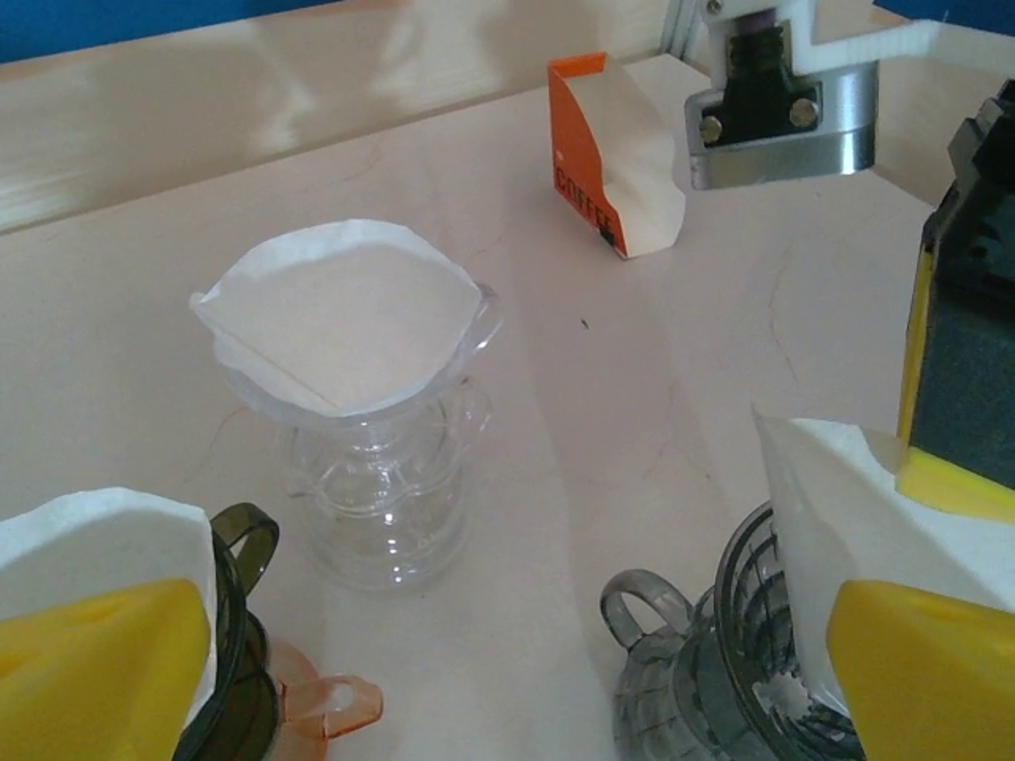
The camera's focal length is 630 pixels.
Query: To drag the white filter at pixel (338, 317) across to the dark dripper at pixel (238, 579), does it go up or down in the image?
Result: down
Query: Quick check: is the white filter at pixel (338, 317) less than 50 millimetres wide? Return a boolean.
Result: false
